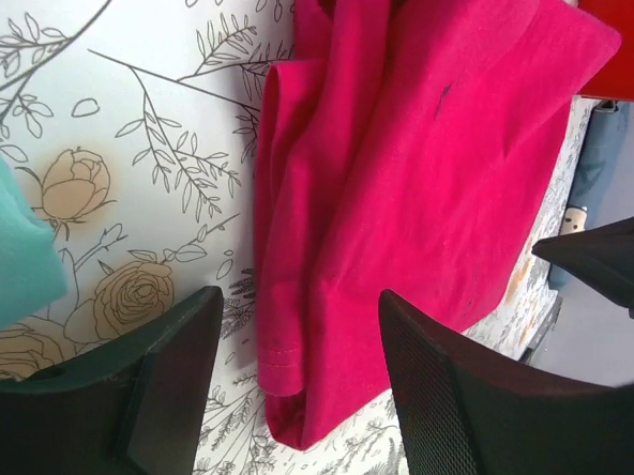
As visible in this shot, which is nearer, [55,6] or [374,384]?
[55,6]

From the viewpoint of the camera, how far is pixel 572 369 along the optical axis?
3.178 ft

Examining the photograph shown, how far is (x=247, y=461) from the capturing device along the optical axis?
198 mm

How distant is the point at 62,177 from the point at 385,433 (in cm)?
31.0

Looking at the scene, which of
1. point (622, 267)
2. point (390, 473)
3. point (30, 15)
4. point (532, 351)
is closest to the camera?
point (30, 15)

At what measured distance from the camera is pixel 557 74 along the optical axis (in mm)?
236

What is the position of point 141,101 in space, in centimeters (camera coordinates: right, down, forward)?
(-4.7, -3.7, 11.1)

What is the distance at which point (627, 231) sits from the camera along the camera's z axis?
1.046 feet

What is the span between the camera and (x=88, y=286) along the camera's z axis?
0.374 ft

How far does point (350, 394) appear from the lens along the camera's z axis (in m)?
0.192

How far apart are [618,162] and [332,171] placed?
82.8cm

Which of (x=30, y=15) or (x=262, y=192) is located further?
(x=262, y=192)

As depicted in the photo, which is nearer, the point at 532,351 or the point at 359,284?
the point at 359,284

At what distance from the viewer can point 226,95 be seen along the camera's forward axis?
13.1 centimetres

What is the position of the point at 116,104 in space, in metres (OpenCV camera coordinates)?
(-0.052, -0.034, 0.106)

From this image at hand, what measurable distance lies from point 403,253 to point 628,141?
2.512 ft

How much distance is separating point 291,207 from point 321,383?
0.242ft

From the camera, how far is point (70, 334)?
4.48 inches

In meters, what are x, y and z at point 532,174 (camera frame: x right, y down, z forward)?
(0.139, -0.040, 0.275)

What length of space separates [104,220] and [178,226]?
0.078 feet

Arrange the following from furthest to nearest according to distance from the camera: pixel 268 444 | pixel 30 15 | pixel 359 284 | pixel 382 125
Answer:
pixel 268 444
pixel 359 284
pixel 382 125
pixel 30 15

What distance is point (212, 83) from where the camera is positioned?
0.414 feet

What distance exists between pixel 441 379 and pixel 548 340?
40.97 inches
